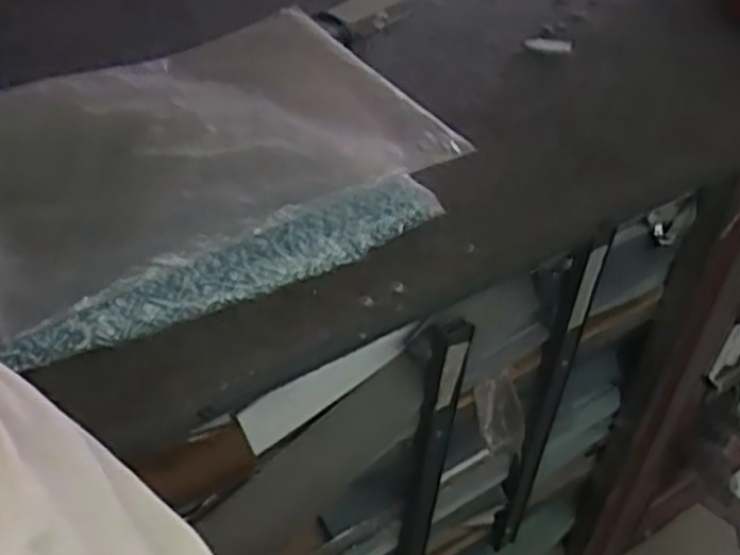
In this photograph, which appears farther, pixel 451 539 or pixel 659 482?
pixel 659 482

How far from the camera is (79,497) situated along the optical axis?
0.911 feet

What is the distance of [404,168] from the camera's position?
56.0 cm

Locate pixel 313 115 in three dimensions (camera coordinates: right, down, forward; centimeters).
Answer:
(-4.2, -12.0, 58.8)

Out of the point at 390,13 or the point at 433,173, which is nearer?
the point at 433,173

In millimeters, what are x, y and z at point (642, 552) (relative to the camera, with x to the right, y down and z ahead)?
(481, 485, 1435)

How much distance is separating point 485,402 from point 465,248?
0.826 ft

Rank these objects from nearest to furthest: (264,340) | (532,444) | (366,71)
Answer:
(264,340)
(366,71)
(532,444)

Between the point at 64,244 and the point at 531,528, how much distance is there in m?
0.81

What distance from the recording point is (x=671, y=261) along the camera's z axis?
84.0 centimetres

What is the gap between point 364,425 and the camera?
2.413 feet

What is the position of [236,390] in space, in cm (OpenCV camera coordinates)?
(-7.8, 6.6, 46.8)

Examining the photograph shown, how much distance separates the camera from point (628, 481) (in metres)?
1.13

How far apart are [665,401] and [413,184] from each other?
0.58 m

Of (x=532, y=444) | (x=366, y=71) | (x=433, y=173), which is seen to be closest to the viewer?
(x=433, y=173)

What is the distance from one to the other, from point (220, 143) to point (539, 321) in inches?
14.15

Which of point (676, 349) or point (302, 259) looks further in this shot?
point (676, 349)

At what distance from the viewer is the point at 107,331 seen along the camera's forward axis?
0.47 m

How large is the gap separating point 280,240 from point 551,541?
811 mm

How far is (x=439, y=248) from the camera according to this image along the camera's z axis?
551mm

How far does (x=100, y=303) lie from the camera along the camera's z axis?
0.47 meters

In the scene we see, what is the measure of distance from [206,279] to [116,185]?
92 mm

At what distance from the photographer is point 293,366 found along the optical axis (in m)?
0.49
